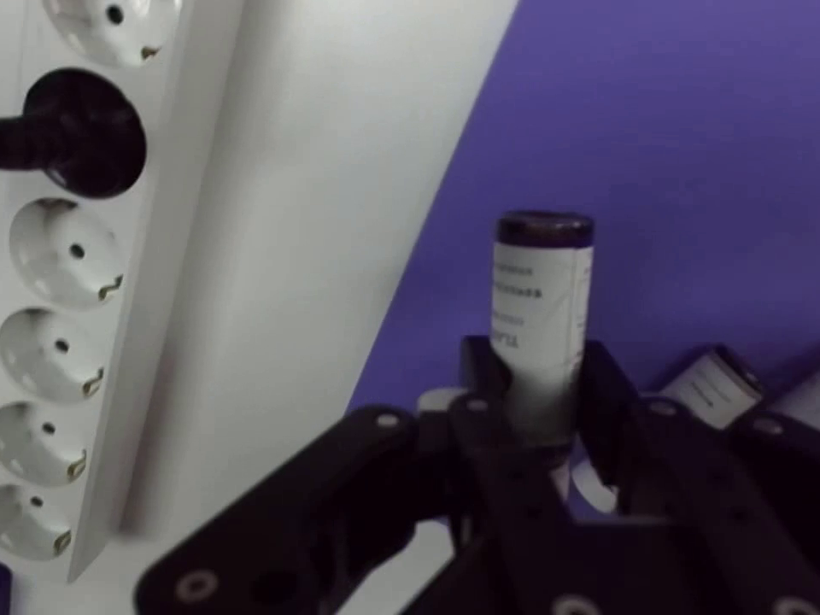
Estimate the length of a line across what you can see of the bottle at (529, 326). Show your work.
Actual span ≈ 2.3 cm
Endpoints: (491, 323), (585, 332)
Apparent span = sqrt((585 - 491)^2 + (332 - 323)^2) = 94 px
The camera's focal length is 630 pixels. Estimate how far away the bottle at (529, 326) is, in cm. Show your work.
Distance from the camera = focal length * actual span / apparent span = 630 * 2.3 / 94 = 15.4 cm
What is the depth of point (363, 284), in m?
0.24
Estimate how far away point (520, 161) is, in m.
0.22
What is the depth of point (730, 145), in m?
0.21
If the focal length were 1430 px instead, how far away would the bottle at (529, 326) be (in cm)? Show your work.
Distance from the camera = focal length * actual span / apparent span = 1430 * 2.3 / 94 = 35.0 cm
